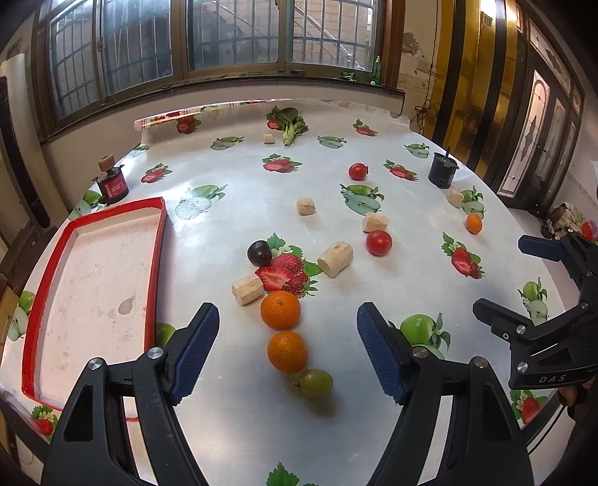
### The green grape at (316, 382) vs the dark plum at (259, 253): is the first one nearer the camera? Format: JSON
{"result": true}

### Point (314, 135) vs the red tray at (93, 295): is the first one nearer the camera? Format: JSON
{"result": false}

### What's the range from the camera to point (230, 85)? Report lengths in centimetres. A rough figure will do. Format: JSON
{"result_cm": 107}

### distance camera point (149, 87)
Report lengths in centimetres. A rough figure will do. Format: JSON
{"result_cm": 105}

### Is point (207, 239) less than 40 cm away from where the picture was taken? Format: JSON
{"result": true}

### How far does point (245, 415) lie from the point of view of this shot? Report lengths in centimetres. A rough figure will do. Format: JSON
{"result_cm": 15}

